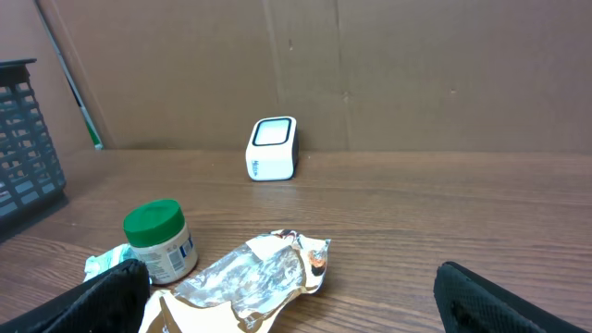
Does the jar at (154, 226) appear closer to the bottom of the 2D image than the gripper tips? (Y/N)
N
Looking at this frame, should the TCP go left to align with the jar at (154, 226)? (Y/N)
Y
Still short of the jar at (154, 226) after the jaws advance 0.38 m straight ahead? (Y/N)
N
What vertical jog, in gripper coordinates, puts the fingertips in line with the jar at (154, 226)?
down by 0.126 m
